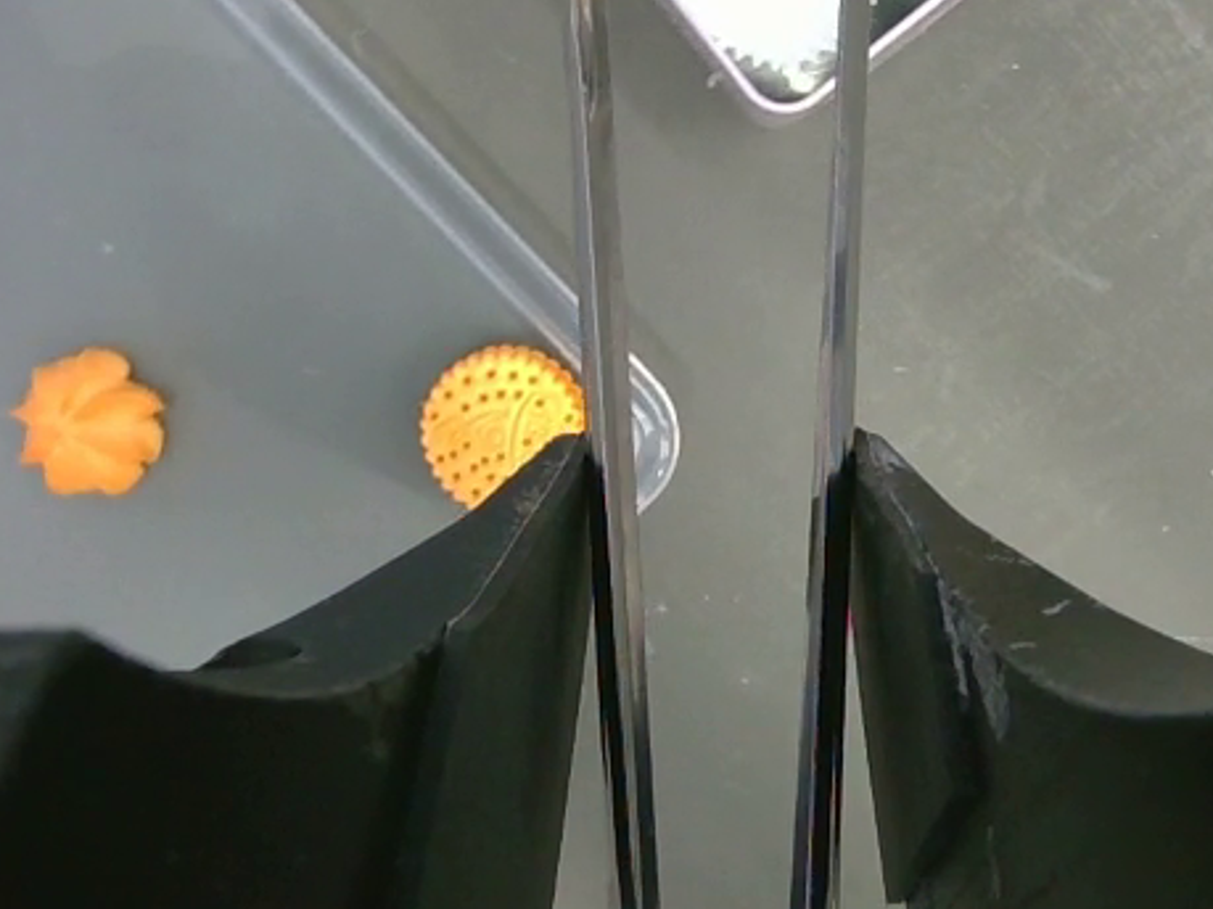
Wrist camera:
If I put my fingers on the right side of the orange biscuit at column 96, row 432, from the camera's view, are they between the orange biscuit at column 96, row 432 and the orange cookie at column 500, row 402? yes
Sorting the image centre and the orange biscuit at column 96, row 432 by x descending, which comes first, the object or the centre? the centre
